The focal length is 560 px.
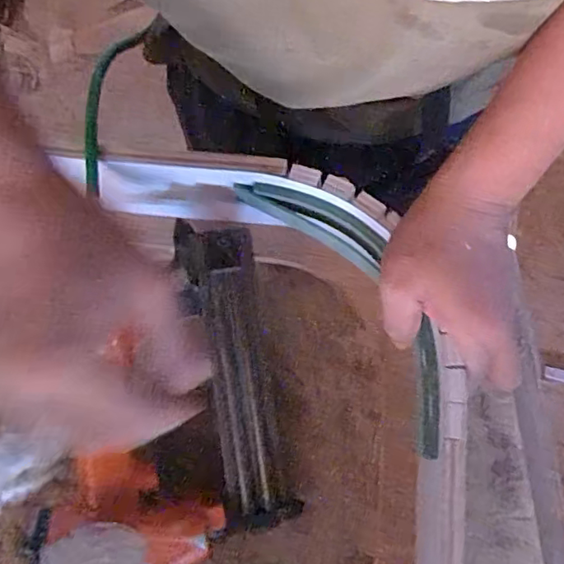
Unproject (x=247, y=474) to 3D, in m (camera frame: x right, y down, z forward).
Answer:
(-0.024, 0.134, 0.387)

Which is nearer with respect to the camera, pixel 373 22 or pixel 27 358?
pixel 373 22

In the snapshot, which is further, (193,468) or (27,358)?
(27,358)

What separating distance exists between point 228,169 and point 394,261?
13.8 centimetres

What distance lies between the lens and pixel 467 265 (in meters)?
0.323

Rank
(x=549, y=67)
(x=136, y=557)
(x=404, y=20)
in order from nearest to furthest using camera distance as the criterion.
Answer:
1. (x=404, y=20)
2. (x=549, y=67)
3. (x=136, y=557)

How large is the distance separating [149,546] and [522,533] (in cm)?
26.3

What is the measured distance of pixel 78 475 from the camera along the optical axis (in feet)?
1.256

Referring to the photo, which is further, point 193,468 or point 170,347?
point 193,468

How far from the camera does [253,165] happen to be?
39.4 cm

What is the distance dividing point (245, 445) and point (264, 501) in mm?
41

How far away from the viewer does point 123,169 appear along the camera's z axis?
15.62 inches

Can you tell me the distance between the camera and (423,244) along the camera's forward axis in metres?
0.326

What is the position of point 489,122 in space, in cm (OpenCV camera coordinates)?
(11.8, -9.1, 31.0)

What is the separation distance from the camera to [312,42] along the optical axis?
299mm

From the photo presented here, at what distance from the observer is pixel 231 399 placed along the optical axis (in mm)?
392

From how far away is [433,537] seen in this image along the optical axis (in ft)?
1.241

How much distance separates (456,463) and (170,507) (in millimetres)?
188

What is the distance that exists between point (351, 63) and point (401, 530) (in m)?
0.317

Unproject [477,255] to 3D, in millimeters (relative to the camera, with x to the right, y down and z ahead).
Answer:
(117, -16, 323)

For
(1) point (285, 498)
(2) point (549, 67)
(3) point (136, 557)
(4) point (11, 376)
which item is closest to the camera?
(2) point (549, 67)

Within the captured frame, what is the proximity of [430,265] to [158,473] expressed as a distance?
225mm

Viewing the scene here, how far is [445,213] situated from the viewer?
1.054ft
